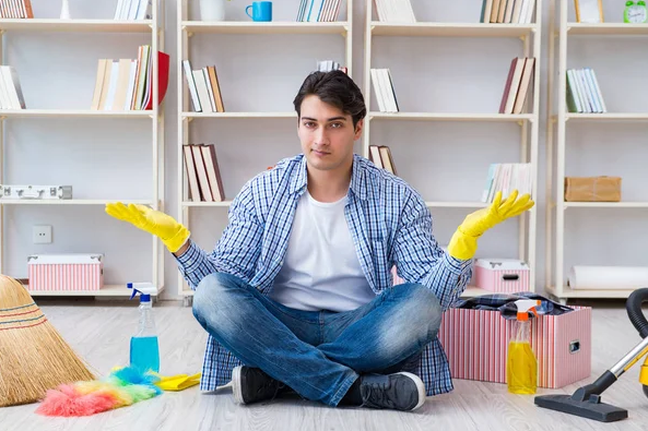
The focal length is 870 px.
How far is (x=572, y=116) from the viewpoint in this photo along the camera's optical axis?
3.98 meters

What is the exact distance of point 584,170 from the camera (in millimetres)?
4303

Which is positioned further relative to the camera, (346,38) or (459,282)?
(346,38)

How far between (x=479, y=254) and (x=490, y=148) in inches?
20.9

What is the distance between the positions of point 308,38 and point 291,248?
216cm

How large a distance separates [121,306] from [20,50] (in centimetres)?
136

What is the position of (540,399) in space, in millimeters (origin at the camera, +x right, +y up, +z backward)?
(543, -463, -2177)

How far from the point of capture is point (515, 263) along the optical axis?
403 centimetres

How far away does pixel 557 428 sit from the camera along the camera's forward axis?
6.51 feet

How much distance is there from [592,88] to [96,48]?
238cm

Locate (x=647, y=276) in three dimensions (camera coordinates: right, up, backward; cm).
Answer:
(150, -28, -403)

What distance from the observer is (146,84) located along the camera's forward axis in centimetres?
398

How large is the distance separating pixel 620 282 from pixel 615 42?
3.90ft

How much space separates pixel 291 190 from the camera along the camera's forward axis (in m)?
2.33

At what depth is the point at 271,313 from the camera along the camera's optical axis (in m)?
2.20

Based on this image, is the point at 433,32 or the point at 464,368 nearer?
the point at 464,368

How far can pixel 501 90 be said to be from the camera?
14.0 ft

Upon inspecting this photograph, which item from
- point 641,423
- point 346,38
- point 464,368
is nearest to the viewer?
point 641,423

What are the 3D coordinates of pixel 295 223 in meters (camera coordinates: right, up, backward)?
(-0.08, -0.02, -2.31)

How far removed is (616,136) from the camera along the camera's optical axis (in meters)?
4.30

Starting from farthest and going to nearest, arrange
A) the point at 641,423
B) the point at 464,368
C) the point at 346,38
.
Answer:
the point at 346,38 → the point at 464,368 → the point at 641,423

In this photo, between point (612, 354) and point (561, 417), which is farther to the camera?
point (612, 354)

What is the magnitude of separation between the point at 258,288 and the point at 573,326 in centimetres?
91
